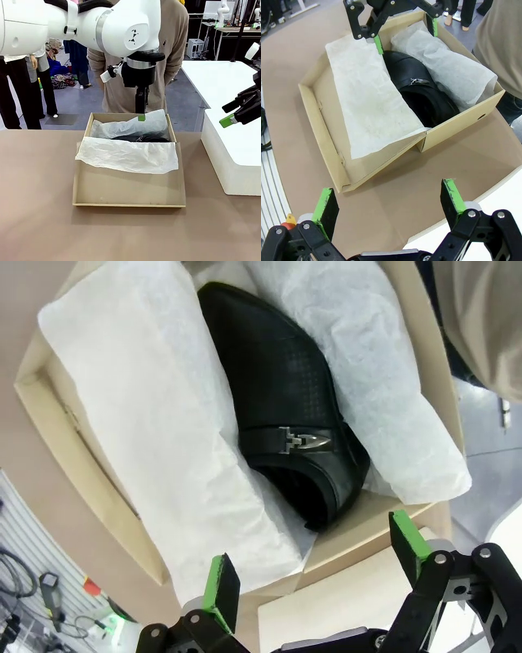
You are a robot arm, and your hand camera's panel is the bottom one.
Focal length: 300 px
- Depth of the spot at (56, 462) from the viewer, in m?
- Roughly 0.34 m.
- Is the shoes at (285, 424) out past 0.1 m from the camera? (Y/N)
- Y.
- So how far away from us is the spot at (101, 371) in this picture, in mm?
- It's 229 mm away.
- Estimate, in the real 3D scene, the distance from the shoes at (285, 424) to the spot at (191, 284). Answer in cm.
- Somewhere around 14 cm.
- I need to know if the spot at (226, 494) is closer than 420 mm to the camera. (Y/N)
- Y.
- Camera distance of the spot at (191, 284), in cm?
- Estimated at 18 cm.
